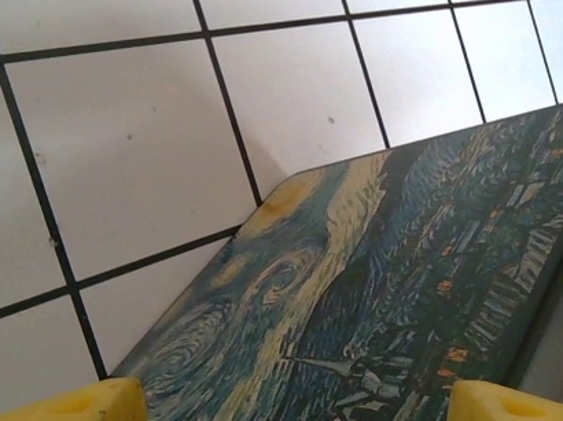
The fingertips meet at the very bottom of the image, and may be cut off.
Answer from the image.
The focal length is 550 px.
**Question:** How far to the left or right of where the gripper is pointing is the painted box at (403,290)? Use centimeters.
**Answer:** Right 2.8 centimeters.

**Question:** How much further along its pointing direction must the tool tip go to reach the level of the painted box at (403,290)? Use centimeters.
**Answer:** 4.7 centimeters.

